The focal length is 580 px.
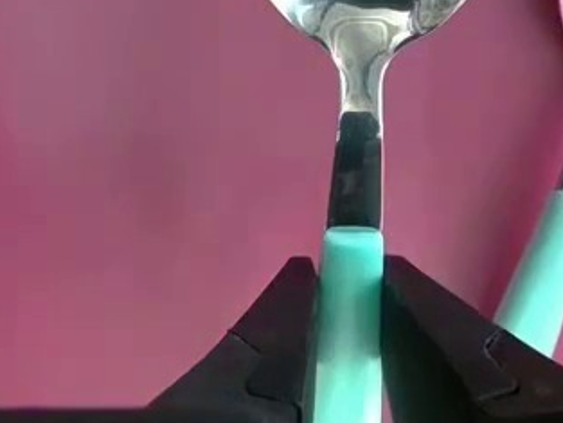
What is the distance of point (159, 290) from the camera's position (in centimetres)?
13.3

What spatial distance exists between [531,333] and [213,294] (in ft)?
0.24

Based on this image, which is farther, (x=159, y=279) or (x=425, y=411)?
(x=159, y=279)

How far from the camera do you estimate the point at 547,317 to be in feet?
0.43

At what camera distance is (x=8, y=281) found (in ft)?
0.42

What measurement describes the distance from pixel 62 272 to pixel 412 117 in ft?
0.27

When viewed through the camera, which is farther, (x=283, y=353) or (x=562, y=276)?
(x=562, y=276)

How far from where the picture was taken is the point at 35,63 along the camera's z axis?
117mm

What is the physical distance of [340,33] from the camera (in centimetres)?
8.7

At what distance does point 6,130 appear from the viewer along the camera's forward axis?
120mm

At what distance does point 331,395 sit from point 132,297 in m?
0.06

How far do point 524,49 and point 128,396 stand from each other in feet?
0.39

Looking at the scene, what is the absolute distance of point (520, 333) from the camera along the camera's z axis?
13.0cm

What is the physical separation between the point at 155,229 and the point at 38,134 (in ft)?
0.10

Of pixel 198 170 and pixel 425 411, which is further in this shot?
pixel 198 170

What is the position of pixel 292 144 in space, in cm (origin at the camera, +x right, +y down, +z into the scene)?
(0.2, -1.4, 12.7)

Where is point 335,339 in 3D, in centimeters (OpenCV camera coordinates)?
(0.9, 2.0, 9.4)

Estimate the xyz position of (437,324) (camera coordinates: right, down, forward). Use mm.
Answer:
(21, 15, 78)

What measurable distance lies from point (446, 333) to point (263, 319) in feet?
0.08

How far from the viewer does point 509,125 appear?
130 mm

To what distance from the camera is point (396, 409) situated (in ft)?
0.30
